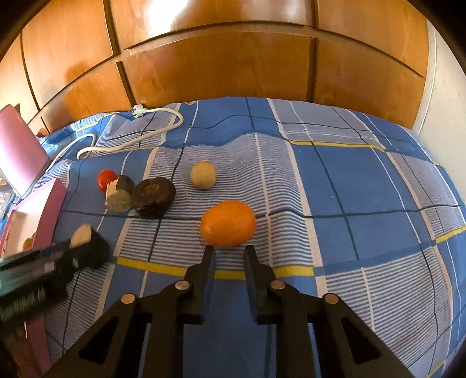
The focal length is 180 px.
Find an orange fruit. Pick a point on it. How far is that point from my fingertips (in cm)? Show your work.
Where the fingertips would meet: pixel (230, 252), depth ≈ 12.9 cm
Orange fruit: pixel (229, 223), depth ≈ 11.3 cm
Forward = object depth - fingertip depth = 11.3 - 12.9 = -1.6 cm
Right of the fingertips ≈ -0.1 cm
Down from the fingertips ≈ -2.3 cm
Straight-line distance = √(forward² + right² + down²) = √((-1.6)² + (-0.1)² + (-2.3)²) = 2.8 cm
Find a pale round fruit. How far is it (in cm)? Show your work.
Pixel: (203, 172)
Edges: (203, 160), (203, 189)
Apparent span = 189 - 160 = 29 px
Physical span ≈ 2.7 cm
Depth = focal length · physical span / apparent span = 180 · 2.7 / 29 = 16.8 cm
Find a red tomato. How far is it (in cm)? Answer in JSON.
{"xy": [105, 176], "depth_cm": 17.2}
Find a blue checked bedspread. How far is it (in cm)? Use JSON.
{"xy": [360, 215], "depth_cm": 13.1}
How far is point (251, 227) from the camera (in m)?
0.117
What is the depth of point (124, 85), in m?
0.279
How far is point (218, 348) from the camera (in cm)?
8.2
